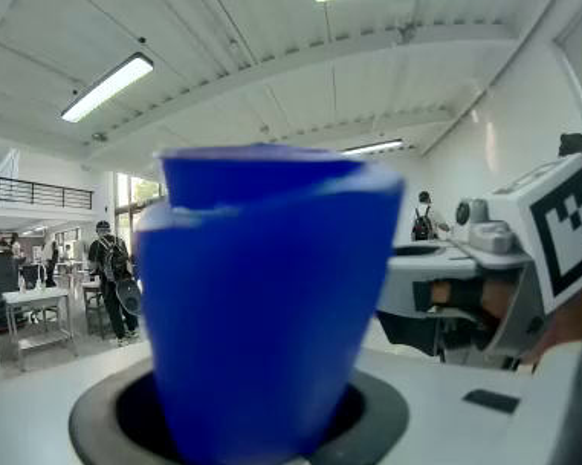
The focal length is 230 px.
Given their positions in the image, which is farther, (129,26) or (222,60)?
(222,60)

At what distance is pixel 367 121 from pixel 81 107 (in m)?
3.774

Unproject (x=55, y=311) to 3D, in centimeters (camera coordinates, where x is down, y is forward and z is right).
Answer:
(123.1, 215.4, -330.3)

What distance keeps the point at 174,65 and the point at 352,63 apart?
1772 millimetres

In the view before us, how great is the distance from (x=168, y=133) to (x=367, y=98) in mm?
2830

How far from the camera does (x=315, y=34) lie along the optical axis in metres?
1.634

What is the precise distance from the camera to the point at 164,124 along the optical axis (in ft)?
8.380

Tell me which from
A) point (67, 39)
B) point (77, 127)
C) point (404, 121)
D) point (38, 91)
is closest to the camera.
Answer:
point (67, 39)

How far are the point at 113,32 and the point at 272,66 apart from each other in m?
1.394

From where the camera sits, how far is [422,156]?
4838mm

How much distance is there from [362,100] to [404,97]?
2.126 ft

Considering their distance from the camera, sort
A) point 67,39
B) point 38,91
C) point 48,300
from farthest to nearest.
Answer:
1. point 48,300
2. point 38,91
3. point 67,39

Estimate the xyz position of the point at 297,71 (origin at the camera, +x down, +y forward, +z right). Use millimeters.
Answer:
(-1442, 1838, 115)

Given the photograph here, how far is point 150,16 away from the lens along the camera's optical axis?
3.416 feet

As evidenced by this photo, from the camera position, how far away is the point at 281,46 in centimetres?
172.4

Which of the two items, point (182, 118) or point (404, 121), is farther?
point (404, 121)

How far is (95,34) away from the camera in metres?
0.969

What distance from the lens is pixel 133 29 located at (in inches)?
42.97

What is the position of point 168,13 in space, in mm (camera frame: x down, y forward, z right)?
(-1580, 1078, -770)

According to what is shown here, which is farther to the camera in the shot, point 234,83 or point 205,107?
point 205,107

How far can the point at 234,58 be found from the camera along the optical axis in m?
1.748

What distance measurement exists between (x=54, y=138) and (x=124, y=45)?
6.394 feet

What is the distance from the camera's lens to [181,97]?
204.3cm
